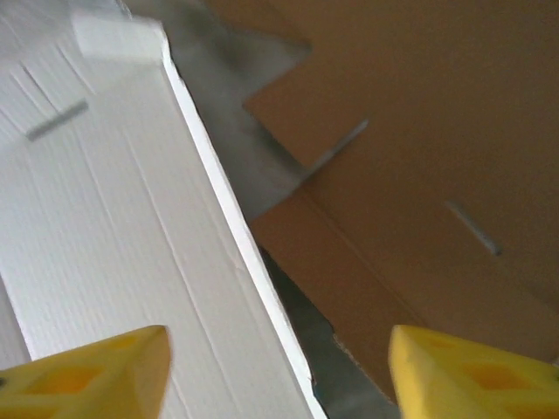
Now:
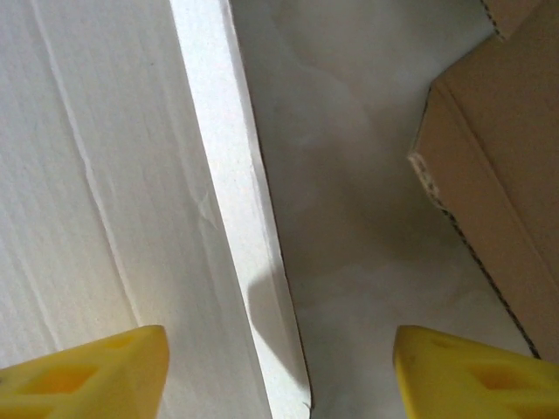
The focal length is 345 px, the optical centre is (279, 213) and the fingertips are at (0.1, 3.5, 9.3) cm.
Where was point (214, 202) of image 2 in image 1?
[241, 257]
